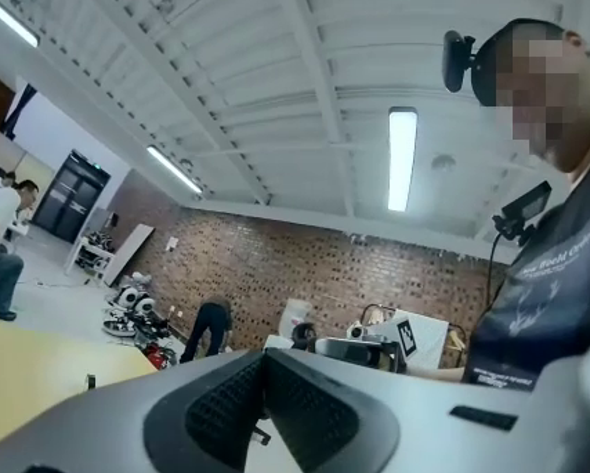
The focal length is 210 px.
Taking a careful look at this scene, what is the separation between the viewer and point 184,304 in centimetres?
325.0

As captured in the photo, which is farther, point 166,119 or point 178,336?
point 178,336

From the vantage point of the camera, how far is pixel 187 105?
1.905 metres

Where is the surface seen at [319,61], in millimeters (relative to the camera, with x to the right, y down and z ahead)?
(219, -1244, 1264)

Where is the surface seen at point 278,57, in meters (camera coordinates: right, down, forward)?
(-0.084, -1.490, 1.439)

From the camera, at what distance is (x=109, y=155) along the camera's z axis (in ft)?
18.425

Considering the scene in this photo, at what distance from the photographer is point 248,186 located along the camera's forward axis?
3190 mm

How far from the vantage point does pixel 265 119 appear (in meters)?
2.139

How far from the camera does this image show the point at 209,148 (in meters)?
2.899

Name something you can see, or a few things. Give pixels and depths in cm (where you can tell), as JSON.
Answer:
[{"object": "tape", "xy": [89, 381], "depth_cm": 31.3}, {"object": "table", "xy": [22, 372]}]

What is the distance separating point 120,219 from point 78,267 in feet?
9.046

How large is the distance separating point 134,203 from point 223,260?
4.808 metres

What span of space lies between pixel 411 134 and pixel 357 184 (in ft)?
4.426

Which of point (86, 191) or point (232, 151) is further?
point (86, 191)

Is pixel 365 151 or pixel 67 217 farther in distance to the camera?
pixel 67 217

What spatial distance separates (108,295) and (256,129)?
400.4cm

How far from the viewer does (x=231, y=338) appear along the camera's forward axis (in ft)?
9.004

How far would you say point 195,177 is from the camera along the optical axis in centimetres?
393.6
